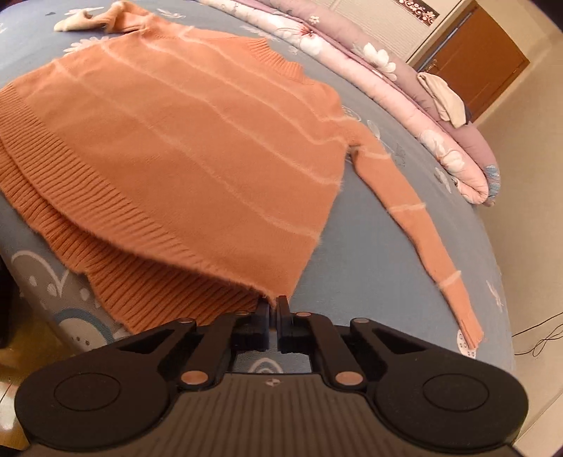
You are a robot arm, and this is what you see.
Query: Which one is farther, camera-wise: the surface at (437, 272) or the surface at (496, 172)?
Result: the surface at (496, 172)
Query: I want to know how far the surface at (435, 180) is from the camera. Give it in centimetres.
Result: approx. 62.4 cm
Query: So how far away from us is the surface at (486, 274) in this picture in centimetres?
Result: approx. 54.0 cm
